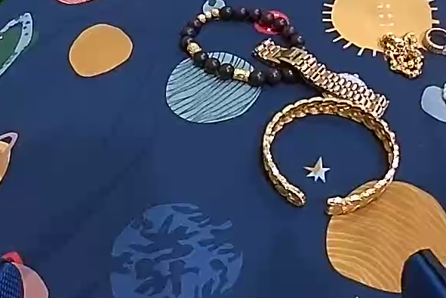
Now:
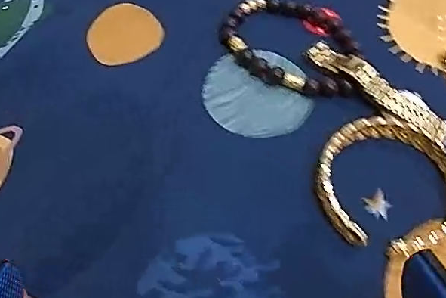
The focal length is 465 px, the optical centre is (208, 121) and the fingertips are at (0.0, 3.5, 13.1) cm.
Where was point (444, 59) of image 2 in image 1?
[384, 42]
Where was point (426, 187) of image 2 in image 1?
[363, 152]
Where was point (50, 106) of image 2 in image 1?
[40, 113]
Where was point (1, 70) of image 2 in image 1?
out of view
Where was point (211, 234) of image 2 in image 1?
[173, 204]
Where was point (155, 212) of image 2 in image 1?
[127, 190]
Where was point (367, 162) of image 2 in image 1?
[307, 136]
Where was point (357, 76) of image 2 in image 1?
[297, 65]
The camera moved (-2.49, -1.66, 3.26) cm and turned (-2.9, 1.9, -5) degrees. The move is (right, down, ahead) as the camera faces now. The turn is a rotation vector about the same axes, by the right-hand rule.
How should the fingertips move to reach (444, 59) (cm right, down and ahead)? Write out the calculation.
Match in image 1: (384, 42)
Lens distortion: too large to triangulate
Depth by eye: about 20.9 cm
Right of the camera: about 11.8 cm
Down from the camera: about -3.1 cm
Offset = (right, down, depth) - fingertips = (11.8, -3.1, 20.9) - (0.0, 3.5, 13.1) = (11.8, -6.6, 7.8) cm
Between the fingers? no
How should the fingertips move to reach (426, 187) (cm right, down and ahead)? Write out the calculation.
Match in image 1: (363, 152)
Lens distortion: too large to triangulate
Depth by eye: about 16.8 cm
Right of the camera: about 8.6 cm
Down from the camera: about 2.6 cm
Offset = (right, down, depth) - fingertips = (8.6, 2.6, 16.8) - (0.0, 3.5, 13.1) = (8.6, -0.9, 3.7) cm
Between the fingers? no
